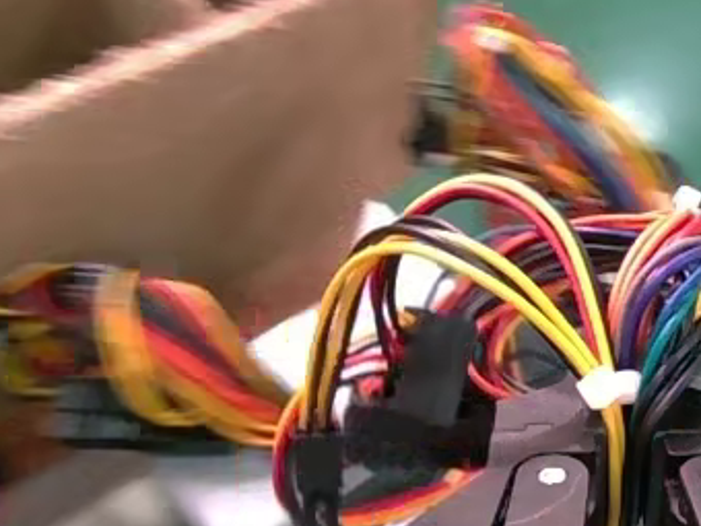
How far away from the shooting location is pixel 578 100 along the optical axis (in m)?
0.284

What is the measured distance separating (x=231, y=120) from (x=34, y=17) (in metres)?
0.092

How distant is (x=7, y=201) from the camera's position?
1.036ft

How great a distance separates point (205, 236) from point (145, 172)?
62 millimetres

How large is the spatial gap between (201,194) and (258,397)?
0.125 m

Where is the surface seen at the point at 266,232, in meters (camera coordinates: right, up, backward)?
(-0.036, 0.013, -0.438)

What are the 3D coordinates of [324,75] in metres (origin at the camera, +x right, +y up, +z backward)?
(-0.008, 0.075, -0.382)

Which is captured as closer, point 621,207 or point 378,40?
point 621,207

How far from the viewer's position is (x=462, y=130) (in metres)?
0.320

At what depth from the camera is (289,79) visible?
368mm

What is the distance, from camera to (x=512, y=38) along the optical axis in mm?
293

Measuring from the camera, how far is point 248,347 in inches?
11.43

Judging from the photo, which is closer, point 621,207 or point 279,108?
point 621,207

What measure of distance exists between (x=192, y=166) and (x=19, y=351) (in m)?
0.093

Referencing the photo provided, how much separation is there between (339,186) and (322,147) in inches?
1.52

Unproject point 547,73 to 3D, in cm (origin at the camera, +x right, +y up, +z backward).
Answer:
(6.3, 6.1, -28.7)

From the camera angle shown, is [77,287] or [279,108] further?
[279,108]

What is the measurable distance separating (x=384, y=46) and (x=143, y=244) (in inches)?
5.02

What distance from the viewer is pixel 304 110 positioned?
38.9 centimetres

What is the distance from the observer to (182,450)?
28.4cm

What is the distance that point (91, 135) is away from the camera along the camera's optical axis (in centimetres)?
32.0
